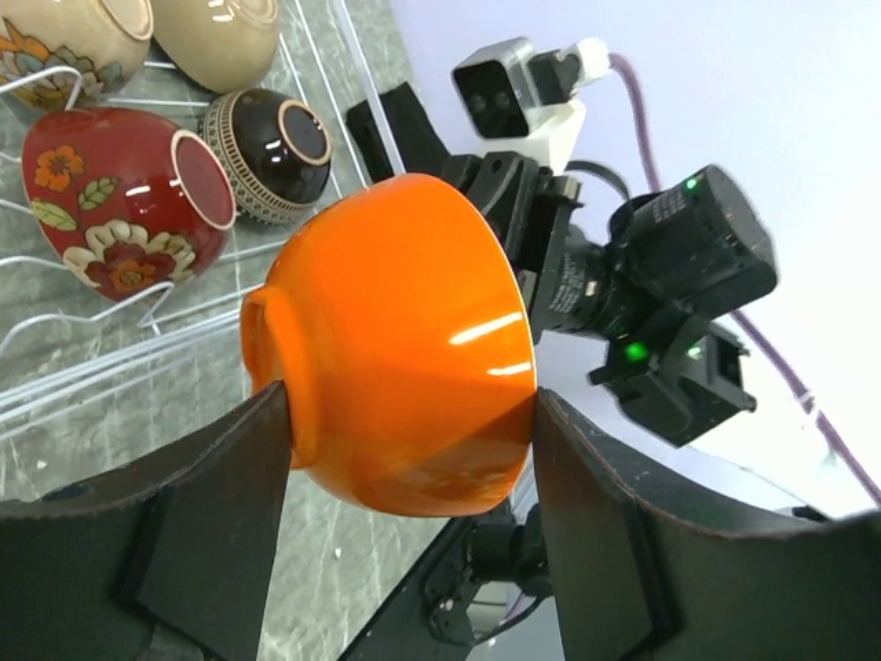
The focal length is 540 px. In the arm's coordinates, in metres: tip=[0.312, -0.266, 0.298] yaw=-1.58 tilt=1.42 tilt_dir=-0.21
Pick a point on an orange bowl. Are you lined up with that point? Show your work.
Orange bowl: pixel (387, 316)
Where the gripper would land, going straight down: (35, 486)
Offset right in the picture ≈ -0.025 m (measured parallel to the ground, though from here the point appears right of the landing spot)
Offset up in the picture ≈ 0.012 m
Picture right, in the arm's axes = (cos(yaw), sin(yaw)) = (cos(-1.58), sin(-1.58)) = (-0.009, -1.000)
Picture up, in the arm's axes = (-sin(yaw), cos(yaw)) = (1.000, -0.009)
Move = offset right · picture right + offset up · picture up = -0.025 · (-0.009, -1.000) + 0.012 · (1.000, -0.009) = (0.012, 0.025) m
Target = tip + move = (0.312, -0.266) + (0.012, 0.025) = (0.324, -0.241) m
Distance to move = √(0.012² + 0.025²) = 0.028 m
Lined up (within 0.02 m)? 0.028 ≥ 0.02, so no
